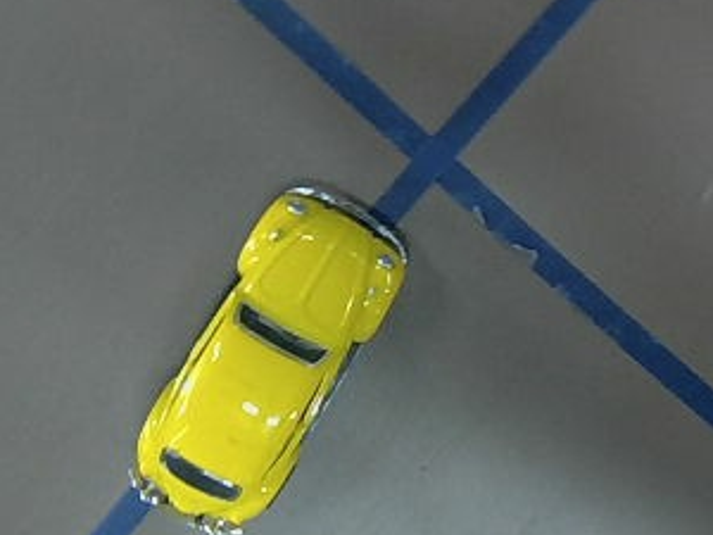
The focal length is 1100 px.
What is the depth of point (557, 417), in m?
0.353
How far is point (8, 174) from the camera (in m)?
0.328
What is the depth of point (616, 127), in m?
0.339
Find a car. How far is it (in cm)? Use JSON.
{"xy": [324, 265], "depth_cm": 31.3}
